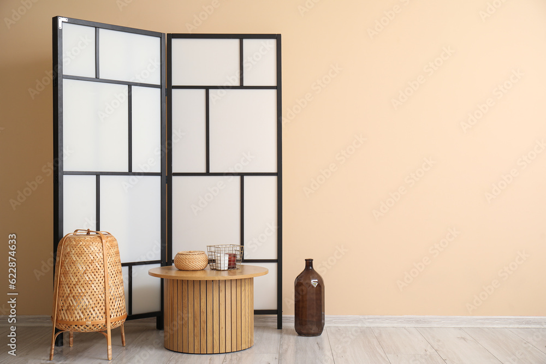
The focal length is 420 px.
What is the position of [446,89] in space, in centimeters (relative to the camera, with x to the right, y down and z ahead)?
(140, -75, 338)

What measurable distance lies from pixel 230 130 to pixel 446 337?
2.19 metres

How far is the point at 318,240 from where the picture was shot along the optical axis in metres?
3.35

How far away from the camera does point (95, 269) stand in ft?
8.41

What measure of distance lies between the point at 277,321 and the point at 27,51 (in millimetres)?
2952

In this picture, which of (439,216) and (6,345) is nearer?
(6,345)

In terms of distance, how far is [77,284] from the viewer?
2.53 m

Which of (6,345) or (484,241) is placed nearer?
(6,345)

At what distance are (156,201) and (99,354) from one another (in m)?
1.09

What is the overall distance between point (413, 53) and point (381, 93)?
0.41 meters

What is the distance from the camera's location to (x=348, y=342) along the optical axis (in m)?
2.85

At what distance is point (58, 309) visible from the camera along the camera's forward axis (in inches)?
100

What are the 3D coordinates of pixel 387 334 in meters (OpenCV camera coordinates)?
(0.84, 1.12, 3.07)

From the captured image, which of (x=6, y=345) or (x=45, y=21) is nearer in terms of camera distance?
(x=6, y=345)

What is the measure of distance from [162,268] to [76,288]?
544 millimetres

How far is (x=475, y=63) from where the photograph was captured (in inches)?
133

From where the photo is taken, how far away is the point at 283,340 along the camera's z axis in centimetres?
291

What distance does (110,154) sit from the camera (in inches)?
117

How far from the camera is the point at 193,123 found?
3.20 m

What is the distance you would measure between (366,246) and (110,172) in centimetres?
202

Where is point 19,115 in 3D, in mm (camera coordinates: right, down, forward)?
(-2051, -540, 3389)
